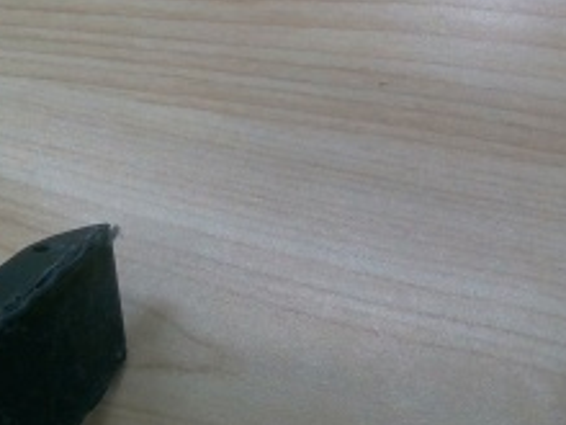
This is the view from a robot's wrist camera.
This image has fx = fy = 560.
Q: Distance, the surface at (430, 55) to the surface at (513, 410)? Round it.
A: ~3 in
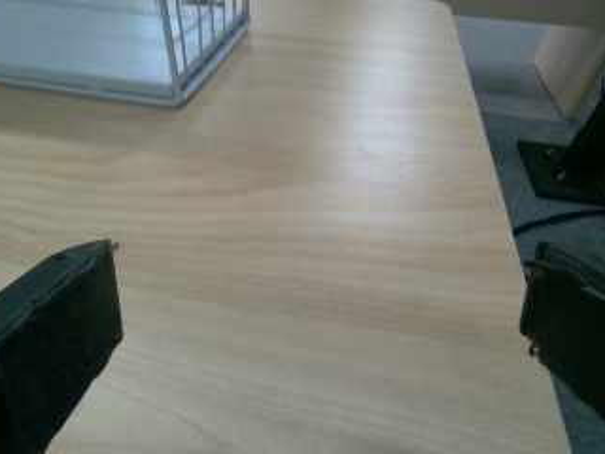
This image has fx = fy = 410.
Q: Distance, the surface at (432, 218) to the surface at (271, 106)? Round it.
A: ~5 in
